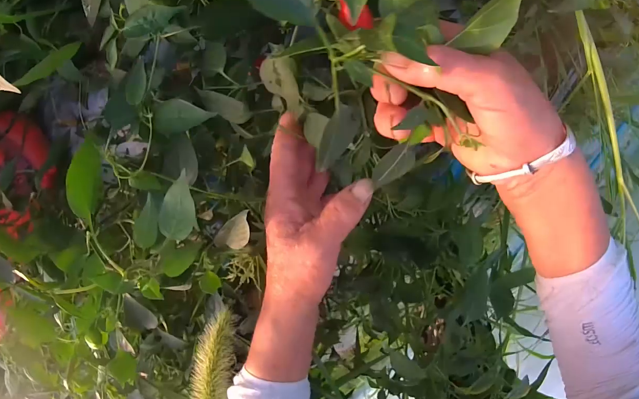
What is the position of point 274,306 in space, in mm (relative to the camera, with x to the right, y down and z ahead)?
(-34, 77, 224)

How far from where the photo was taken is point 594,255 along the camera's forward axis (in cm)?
14.1

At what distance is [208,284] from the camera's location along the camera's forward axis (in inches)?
9.53

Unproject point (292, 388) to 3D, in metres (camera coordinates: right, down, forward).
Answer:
(-0.027, 0.155, 0.234)

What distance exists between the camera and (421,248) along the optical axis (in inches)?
12.80

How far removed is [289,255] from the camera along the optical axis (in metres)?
0.21

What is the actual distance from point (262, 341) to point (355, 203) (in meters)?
0.13

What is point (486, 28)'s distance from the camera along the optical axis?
4.92 inches

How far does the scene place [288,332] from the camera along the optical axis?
220mm

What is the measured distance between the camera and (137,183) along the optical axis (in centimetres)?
21.3

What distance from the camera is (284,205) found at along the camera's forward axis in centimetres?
22.1

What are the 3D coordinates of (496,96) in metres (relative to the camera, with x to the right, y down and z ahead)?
(0.080, -0.051, 0.129)

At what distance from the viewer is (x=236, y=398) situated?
0.744ft
